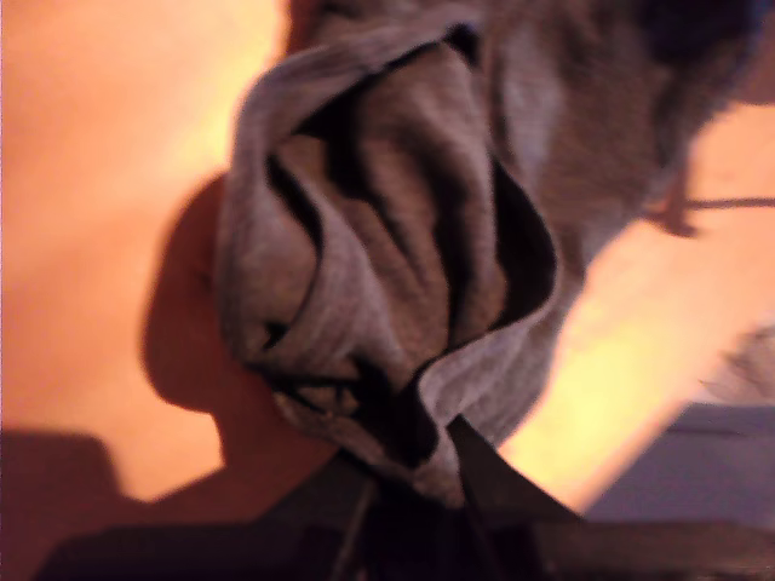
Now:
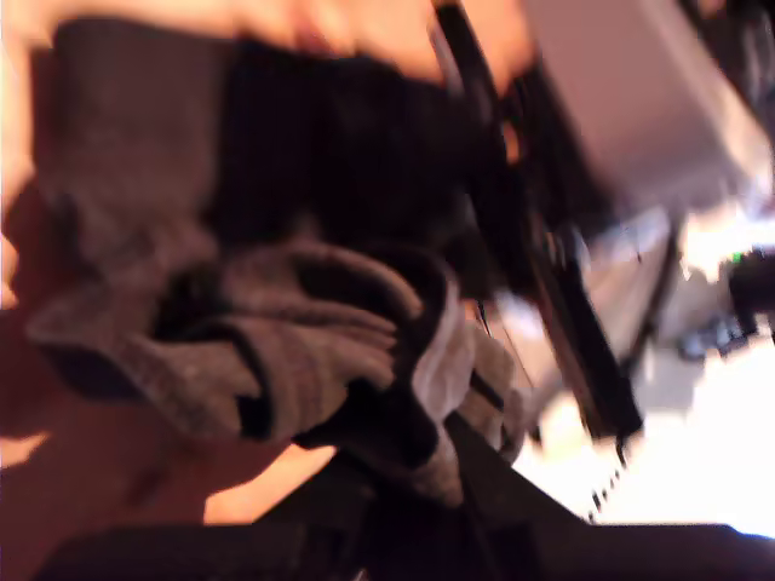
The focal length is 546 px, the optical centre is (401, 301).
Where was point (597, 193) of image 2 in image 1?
out of view
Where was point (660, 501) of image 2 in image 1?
out of view
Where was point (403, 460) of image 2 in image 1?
on the gripper
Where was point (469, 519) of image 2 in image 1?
on the gripper
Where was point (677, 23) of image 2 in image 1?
out of view
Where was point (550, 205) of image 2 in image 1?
out of view
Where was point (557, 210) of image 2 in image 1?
out of view
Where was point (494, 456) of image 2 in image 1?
on the gripper
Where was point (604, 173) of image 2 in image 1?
out of view
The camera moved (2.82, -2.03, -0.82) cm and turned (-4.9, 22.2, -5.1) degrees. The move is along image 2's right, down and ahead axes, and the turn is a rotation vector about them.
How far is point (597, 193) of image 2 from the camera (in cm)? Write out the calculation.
Same point in image 1: out of view, so can't triangulate
Estimated depth ≈ 15.8 cm
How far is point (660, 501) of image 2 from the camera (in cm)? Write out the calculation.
Same point in image 1: out of view, so can't triangulate
Estimated depth ≈ 43.6 cm
